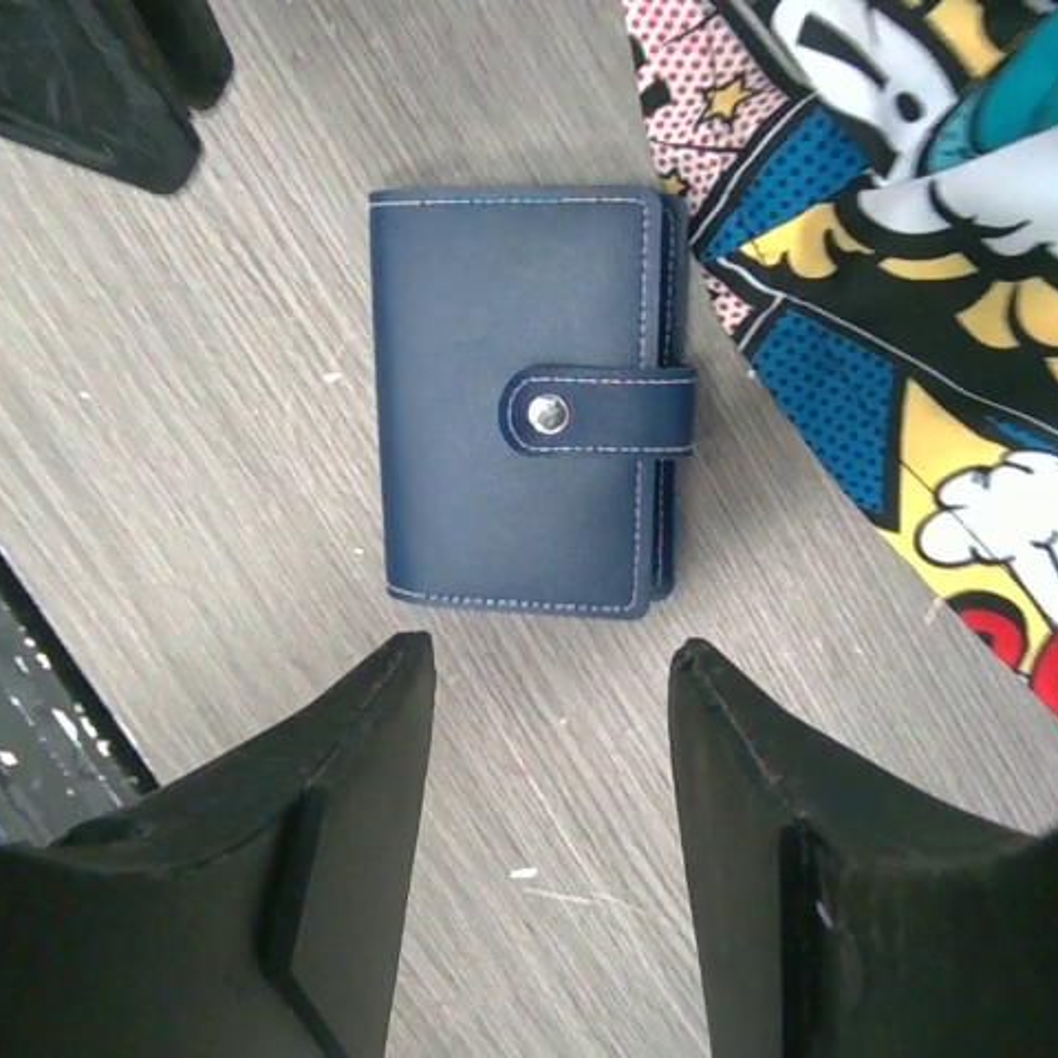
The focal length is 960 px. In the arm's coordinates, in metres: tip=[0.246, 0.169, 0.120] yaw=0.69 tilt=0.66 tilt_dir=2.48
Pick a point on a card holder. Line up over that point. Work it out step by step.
Card holder: at (532, 380)
Spot straight below the gripper: (612, 531)
Gap right in the picture: about -0.018 m
Gap up in the picture: about 0.037 m
Picture right, in the arm's axes = (cos(yaw), sin(yaw)) = (cos(0.69), sin(0.69)) = (0.771, 0.637)
Picture up, in the arm's axes = (-sin(yaw), cos(yaw)) = (-0.637, 0.771)
Move = gap right * picture right + gap up * picture up = -0.018 * (0.771, 0.637) + 0.037 * (-0.637, 0.771) = (-0.037, 0.017) m
Target = tip + move = (0.246, 0.169) + (-0.037, 0.017) = (0.209, 0.186) m
Distance to move = sqrt((-0.037)^2 + 0.017^2) = 0.041 m
Lined up already (within 0.02 m)? 0.041 >= 0.02, so no
